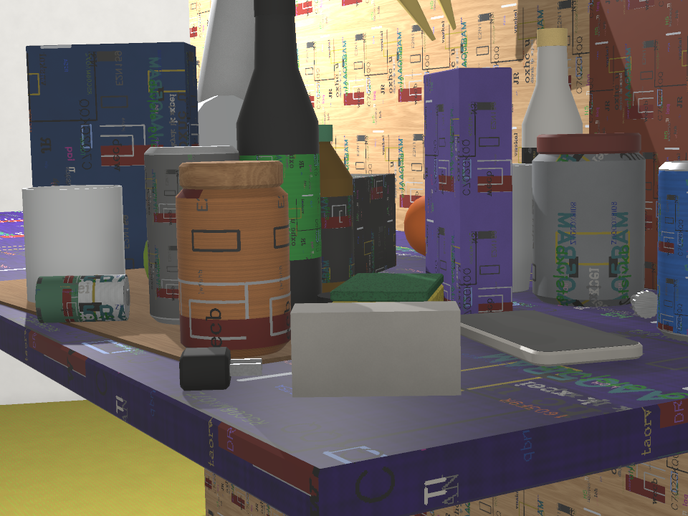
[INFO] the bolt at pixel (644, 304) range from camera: 789 mm
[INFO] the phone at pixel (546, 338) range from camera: 661 mm
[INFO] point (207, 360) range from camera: 586 mm
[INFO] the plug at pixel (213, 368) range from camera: 585 mm
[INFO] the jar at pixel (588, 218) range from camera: 836 mm
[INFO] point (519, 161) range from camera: 1459 mm
